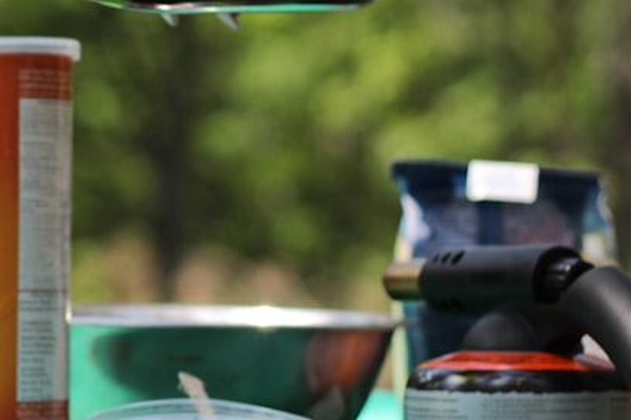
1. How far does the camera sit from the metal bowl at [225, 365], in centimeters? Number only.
147.8
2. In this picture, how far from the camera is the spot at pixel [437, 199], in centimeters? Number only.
162.4
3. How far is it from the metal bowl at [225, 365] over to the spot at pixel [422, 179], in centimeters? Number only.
21.5
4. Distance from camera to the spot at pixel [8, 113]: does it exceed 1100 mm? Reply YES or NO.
YES
